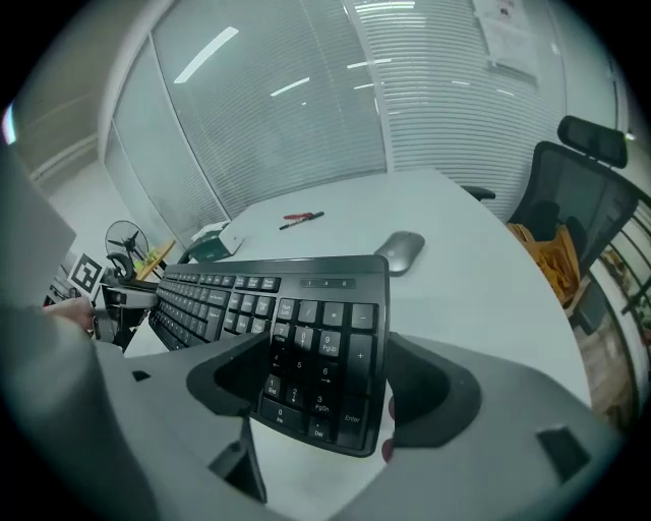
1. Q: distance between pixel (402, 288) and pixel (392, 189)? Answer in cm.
38.1 centimeters
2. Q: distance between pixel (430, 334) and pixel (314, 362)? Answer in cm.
13.3 centimeters
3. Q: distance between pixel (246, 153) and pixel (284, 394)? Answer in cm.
97.1 centimeters
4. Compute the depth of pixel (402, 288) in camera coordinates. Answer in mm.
195 millimeters
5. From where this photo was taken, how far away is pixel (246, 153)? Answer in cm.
67.0 centimeters
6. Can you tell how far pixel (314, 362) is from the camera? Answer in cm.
9.4 centimeters
